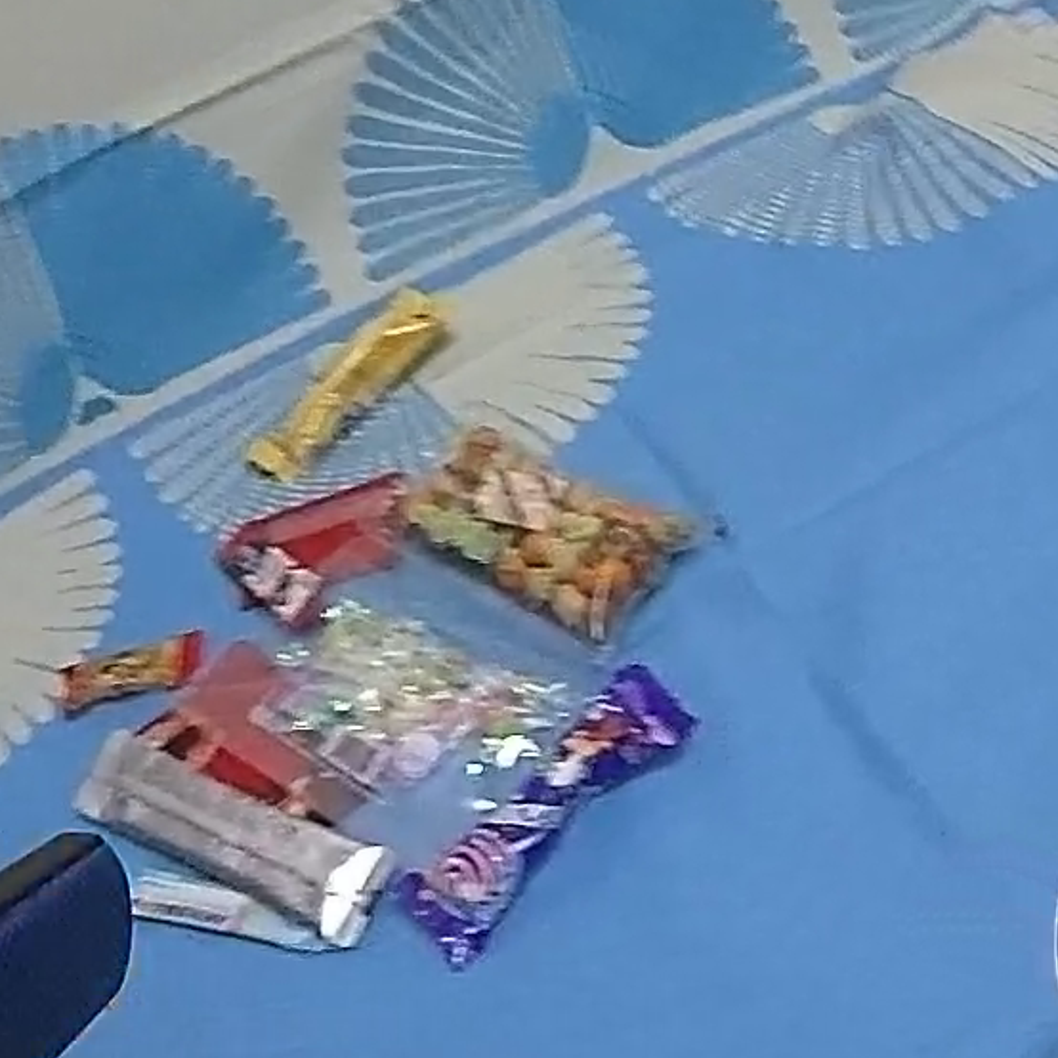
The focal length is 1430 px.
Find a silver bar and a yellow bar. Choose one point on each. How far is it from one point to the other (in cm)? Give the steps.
Silver bar: at (232, 835), depth ≈ 52.9 cm
Yellow bar: at (356, 382), depth ≈ 69.1 cm
Difference across the image ≈ 18.9 cm
Depth difference = 69.1 - 52.9 = 16.2 cm
Total distance = sqrt(difference across the image^2 + depth difference^2) = sqrt(18.9^2 + 16.2^2) = 24.9 cm
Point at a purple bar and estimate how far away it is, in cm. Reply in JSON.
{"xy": [550, 816], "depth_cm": 49.4}
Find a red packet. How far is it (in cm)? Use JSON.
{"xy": [308, 549], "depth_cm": 63.2}
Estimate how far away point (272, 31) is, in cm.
68.1
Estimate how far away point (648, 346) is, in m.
0.67
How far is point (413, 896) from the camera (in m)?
0.49
